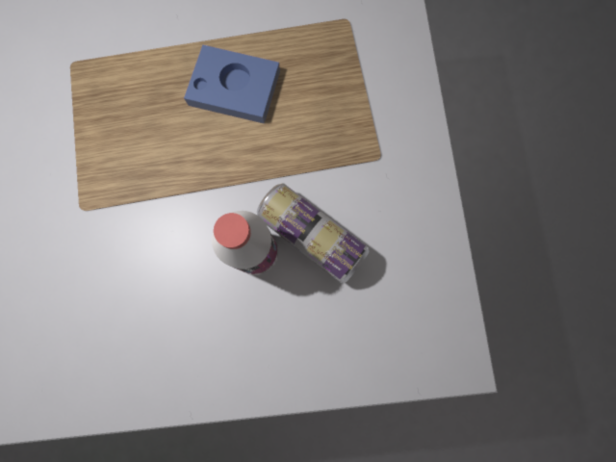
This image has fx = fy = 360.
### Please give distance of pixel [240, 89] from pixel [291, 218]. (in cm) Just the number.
19.5

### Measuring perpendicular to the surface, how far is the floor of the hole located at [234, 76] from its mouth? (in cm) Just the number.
1.4

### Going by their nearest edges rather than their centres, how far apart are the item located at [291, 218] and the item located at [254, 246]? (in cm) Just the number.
0.5

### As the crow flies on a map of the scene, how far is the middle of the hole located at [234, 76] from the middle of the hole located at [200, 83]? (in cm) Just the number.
4.6

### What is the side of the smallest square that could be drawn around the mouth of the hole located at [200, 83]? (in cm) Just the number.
1.8

